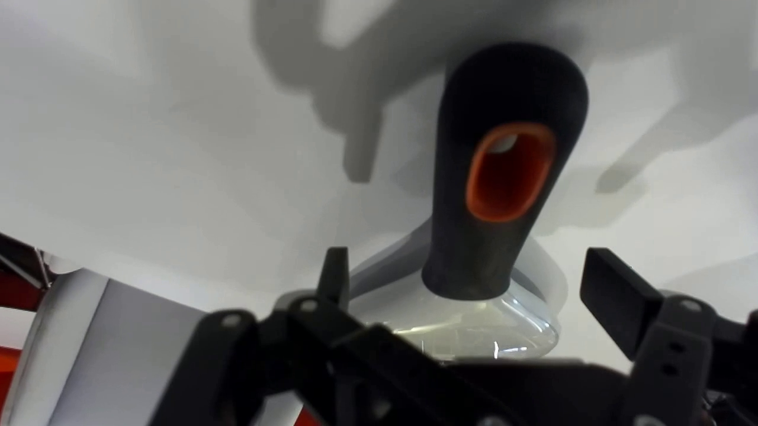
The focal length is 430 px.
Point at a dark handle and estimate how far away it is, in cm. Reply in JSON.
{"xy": [514, 95], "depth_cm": 10.4}
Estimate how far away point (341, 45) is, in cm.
11.5
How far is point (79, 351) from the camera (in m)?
0.81
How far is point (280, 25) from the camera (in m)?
0.11
